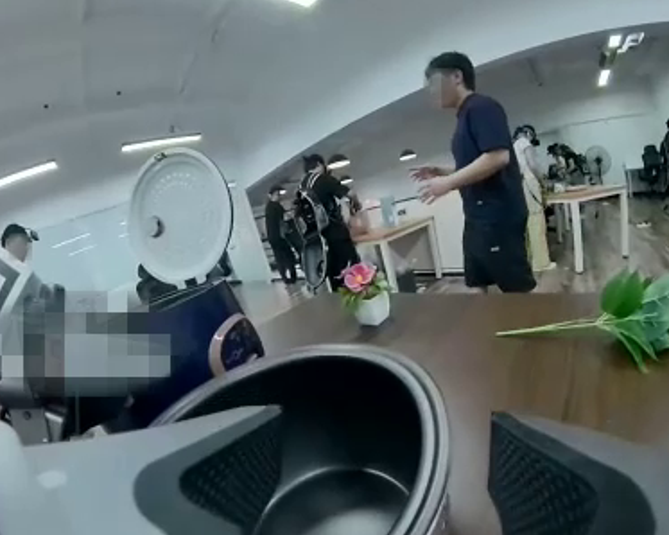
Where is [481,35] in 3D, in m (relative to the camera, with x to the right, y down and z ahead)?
(1.272, -2.220, 1.855)

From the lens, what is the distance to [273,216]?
383.5 cm

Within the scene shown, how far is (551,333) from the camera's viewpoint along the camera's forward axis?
1.098ft

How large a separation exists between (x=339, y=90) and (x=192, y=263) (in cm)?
354.4

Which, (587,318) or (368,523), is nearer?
(368,523)

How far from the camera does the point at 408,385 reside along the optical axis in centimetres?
16.0

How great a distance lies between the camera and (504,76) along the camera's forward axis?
405.6 centimetres

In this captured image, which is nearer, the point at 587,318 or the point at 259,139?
the point at 587,318

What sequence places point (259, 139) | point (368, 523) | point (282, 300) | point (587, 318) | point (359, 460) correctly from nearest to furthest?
point (368, 523), point (359, 460), point (587, 318), point (282, 300), point (259, 139)

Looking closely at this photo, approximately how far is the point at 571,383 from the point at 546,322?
159 millimetres

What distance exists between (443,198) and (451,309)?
2456 mm

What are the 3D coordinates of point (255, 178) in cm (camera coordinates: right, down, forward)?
(-156.0, -172.2, 519.1)

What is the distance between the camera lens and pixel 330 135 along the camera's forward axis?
363.9 centimetres

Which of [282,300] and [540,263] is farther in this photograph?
[282,300]

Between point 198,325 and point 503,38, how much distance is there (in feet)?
10.02

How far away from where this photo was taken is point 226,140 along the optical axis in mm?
5339

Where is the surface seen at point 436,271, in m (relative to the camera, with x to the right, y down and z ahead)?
(1.175, 0.047, 2.967)

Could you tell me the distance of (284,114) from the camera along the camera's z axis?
13.389 feet

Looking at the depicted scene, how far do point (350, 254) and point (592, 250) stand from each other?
8.945ft

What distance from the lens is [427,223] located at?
2.78 meters

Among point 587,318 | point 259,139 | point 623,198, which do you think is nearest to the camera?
point 587,318

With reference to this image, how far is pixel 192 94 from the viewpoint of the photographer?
3.92 metres

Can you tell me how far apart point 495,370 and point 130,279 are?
5.66 m
